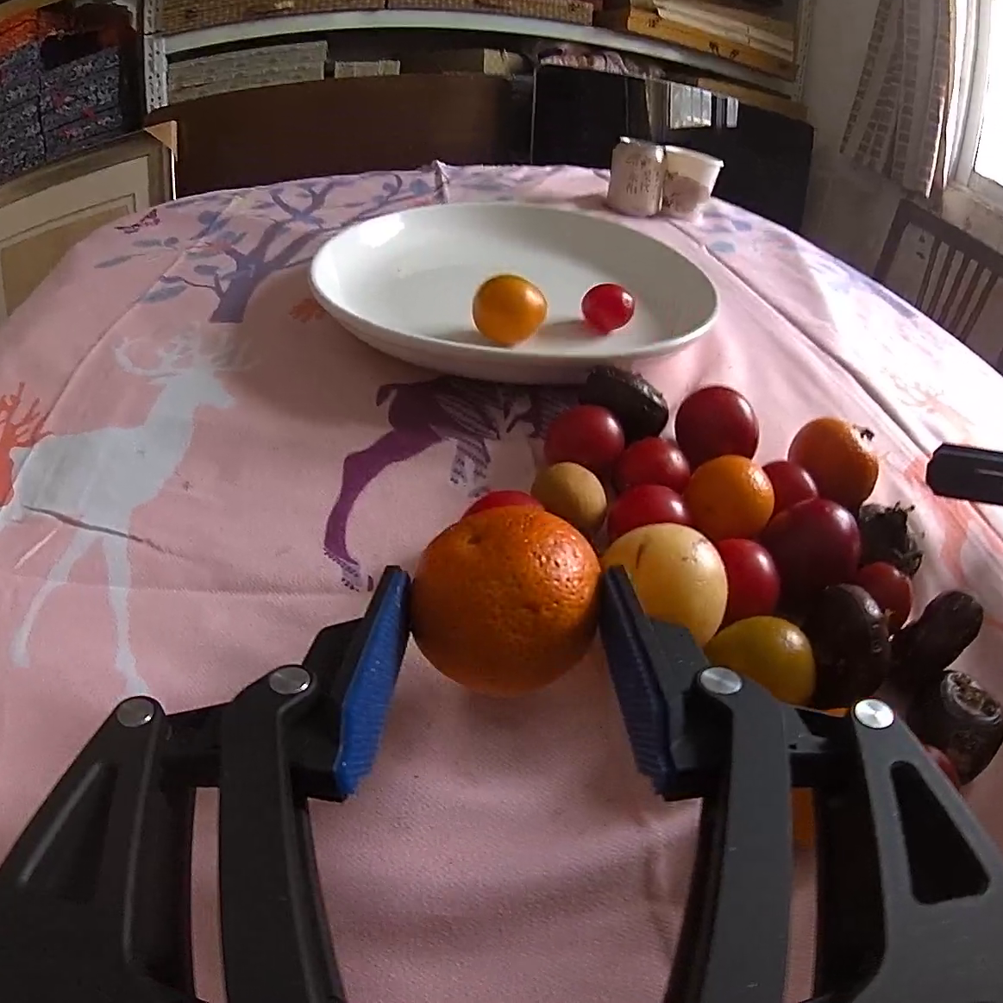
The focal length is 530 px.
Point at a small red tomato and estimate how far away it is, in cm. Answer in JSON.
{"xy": [651, 460], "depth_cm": 19.9}
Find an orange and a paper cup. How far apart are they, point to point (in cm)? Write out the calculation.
Orange: at (503, 596), depth ≈ 10.7 cm
Paper cup: at (690, 172), depth ≈ 53.9 cm
Difference in the image plane ≈ 42.1 cm
Depth difference = 53.9 − 10.7 = 43.2 cm
Total distance = √(difference in the image plane² + depth difference²) = √(42.1² + 43.2²) = 60.3 cm
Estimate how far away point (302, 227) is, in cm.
45.4
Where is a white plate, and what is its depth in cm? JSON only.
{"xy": [398, 280], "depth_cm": 34.8}
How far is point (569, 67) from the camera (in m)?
1.035
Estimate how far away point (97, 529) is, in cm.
16.8
